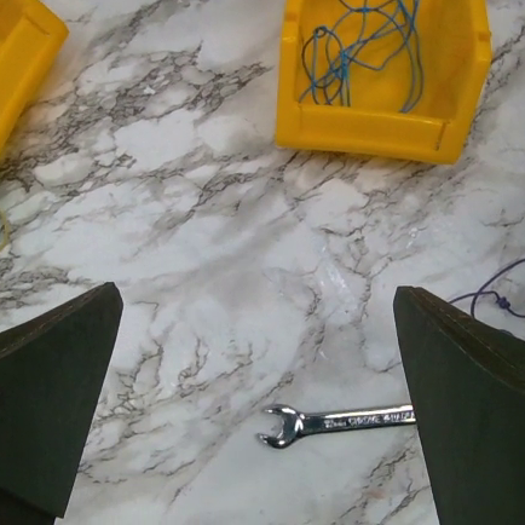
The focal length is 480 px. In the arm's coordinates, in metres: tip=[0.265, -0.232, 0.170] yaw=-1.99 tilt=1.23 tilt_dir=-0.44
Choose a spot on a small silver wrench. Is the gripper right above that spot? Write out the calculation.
Small silver wrench: at (299, 425)
Going straight down, the gripper lands at: (260, 357)
Error right in the image ~ 0.023 m
Error up in the image ~ -0.040 m
Image right, in the arm's axes = (cos(yaw), sin(yaw)) = (cos(-1.99), sin(-1.99)) = (-0.407, -0.913)
Image up, in the arm's axes = (-sin(yaw), cos(yaw)) = (0.913, -0.407)
Move = error right * image right + error up * image up = 0.023 * (-0.407, -0.913) + (-0.040) * (0.913, -0.407) = (-0.046, -0.005) m
Target = tip + move = (0.265, -0.232) + (-0.046, -0.005) = (0.219, -0.237) m
Length of the move = sqrt((-0.046)**2 + (-0.005)**2) = 0.046 m
Lined up (within 0.02 m)? 0.046 >= 0.02, so no
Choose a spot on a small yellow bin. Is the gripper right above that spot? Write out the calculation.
Small yellow bin: at (428, 134)
Going straight down, the gripper lands at: (260, 357)
Error right in the image ~ 0.105 m
Error up in the image ~ 0.131 m
Image right, in the arm's axes = (cos(yaw), sin(yaw)) = (cos(-1.99), sin(-1.99)) = (-0.407, -0.913)
Image up, in the arm's axes = (-sin(yaw), cos(yaw)) = (0.913, -0.407)
Move = error right * image right + error up * image up = 0.105 * (-0.407, -0.913) + 0.131 * (0.913, -0.407) = (0.077, -0.149) m
Target = tip + move = (0.265, -0.232) + (0.077, -0.149) = (0.342, -0.381) m
Length of the move = sqrt(0.077**2 + (-0.149)**2) = 0.168 m
Lined up (within 0.02 m)? 0.168 >= 0.02, so no
